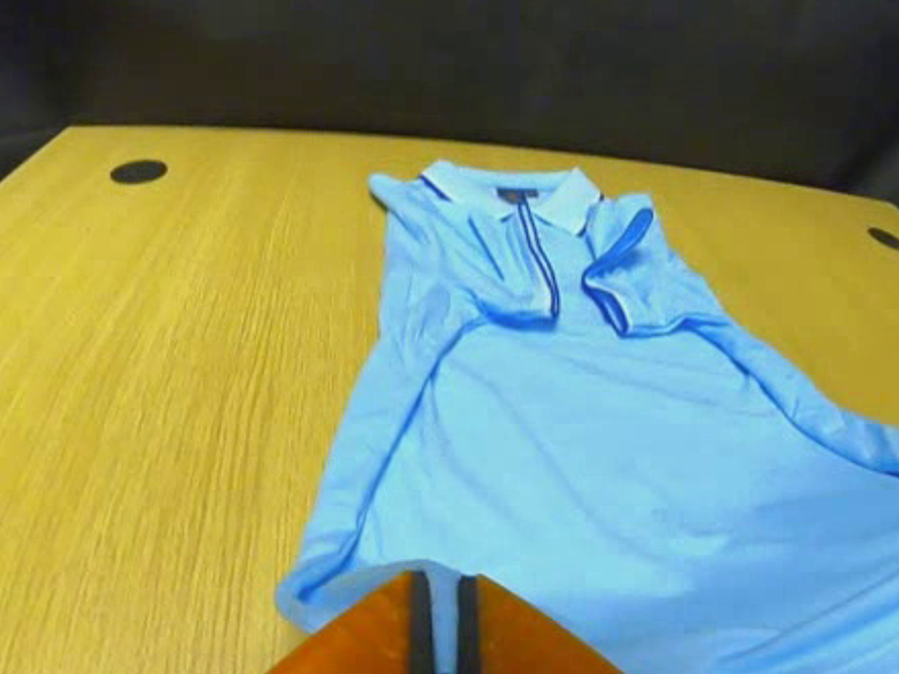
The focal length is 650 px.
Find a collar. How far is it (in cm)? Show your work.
Location: (467, 189)
Edges: (431, 166), (595, 206)
Apparent size = sqrt((595 - 431)^2 + (206 - 166)^2) = 169 px
True size ≈ 15.1 cm
Depth = focal length * true size / apparent size = 650 * 15.1 / 169 = 58.1 cm
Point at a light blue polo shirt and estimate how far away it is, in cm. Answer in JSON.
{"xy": [586, 455], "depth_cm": 32.3}
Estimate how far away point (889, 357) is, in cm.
43.7
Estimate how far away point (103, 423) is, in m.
0.293
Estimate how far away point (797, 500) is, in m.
0.303
